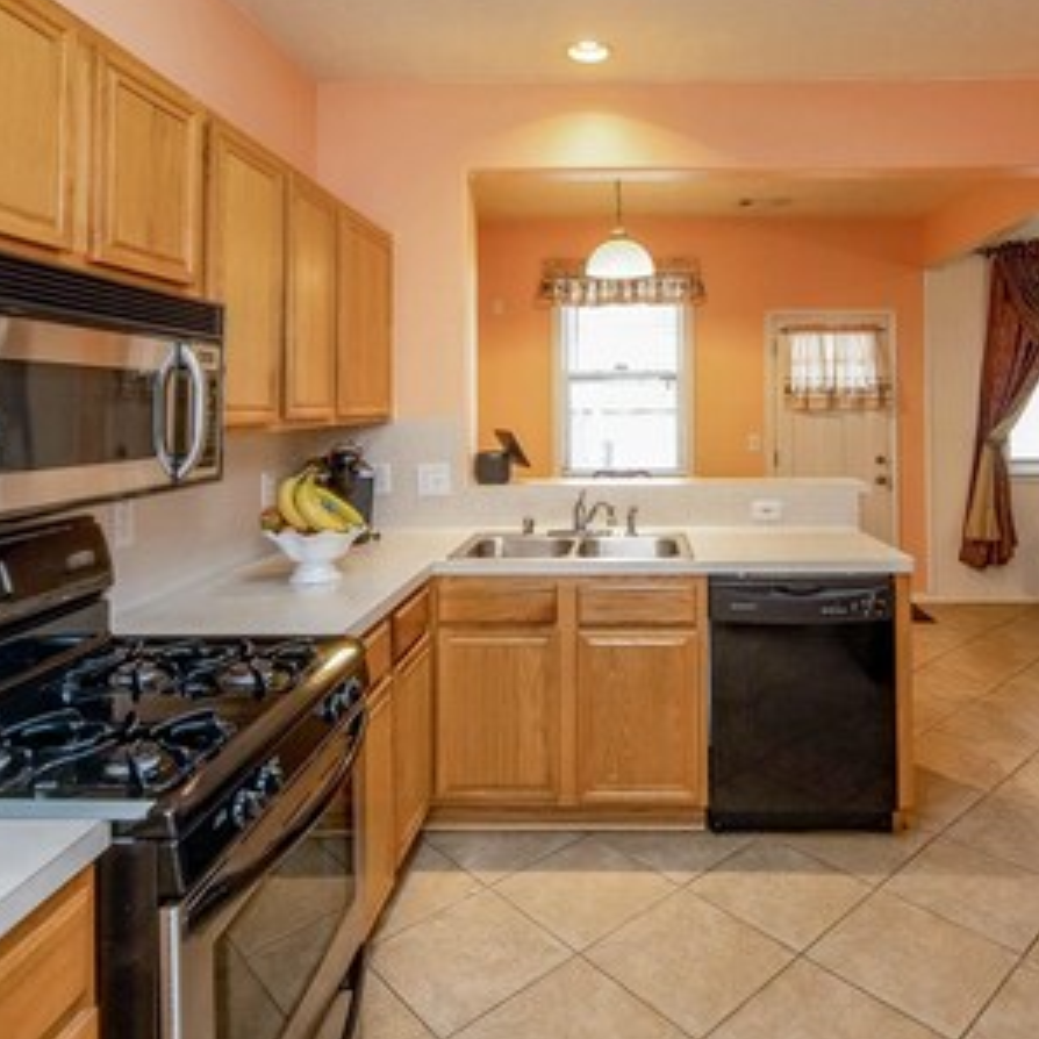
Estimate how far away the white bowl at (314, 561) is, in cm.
231.8
